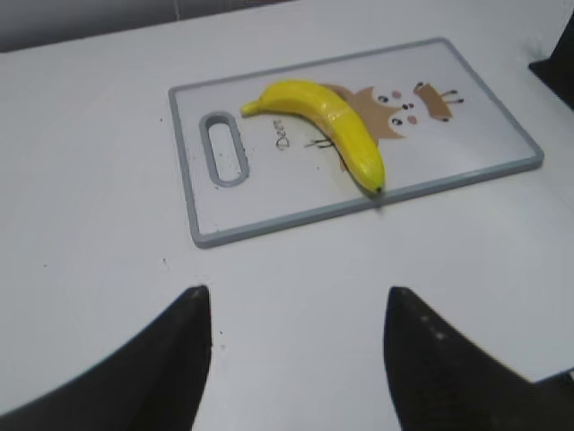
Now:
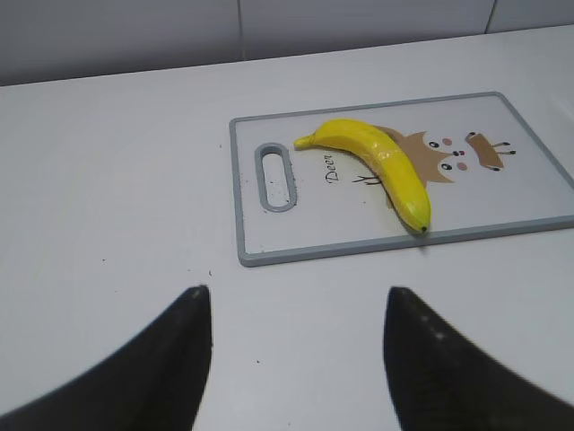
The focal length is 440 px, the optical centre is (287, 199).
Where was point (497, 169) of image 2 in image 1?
[446, 119]
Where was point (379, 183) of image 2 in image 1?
[332, 145]
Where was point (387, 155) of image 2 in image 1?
[337, 116]
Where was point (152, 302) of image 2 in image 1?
[106, 297]
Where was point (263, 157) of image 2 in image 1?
[209, 128]
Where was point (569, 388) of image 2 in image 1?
[527, 331]
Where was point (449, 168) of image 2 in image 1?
[400, 123]
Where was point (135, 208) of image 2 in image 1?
[75, 197]
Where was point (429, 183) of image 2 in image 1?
[380, 141]
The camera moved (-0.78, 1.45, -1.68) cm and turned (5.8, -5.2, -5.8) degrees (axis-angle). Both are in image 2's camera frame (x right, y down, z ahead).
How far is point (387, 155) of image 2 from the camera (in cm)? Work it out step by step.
Same point in image 1: (337, 116)
Lens distortion: small
Without the rotation = (337, 116) rotated by (-5.8, 5.2, 5.8) degrees = (383, 168)
Disparity in y = 168 − 155 = 13 px
Pixels from centre = 168 − 199 = -31 px
Depth = (focal length × move down − pixels from centre × move ahead) ÷ disparity = (440 × 1.45 − (-31) × (-1.68)) ÷ 13 = (638 − 52.08) ÷ 13 = 585.92 ÷ 13 = 45.1 cm
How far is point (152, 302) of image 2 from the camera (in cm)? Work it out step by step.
Same point in image 1: (106, 297)
Lens distortion: small
Without the rotation = (106, 297) rotated by (-5.8, 5.2, 5.8) degrees = (136, 324)
Disparity in y = 324 − 302 = 22 px
Pixels from centre = 324 − 199 = 125 px
Depth = (focal length × move down − pixels from centre × move ahead) ÷ disparity = (440 × 1.45 − 125 × (-1.68)) ÷ 22 = (638 − (-210)) ÷ 22 = 848 ÷ 22 = 38.5 cm
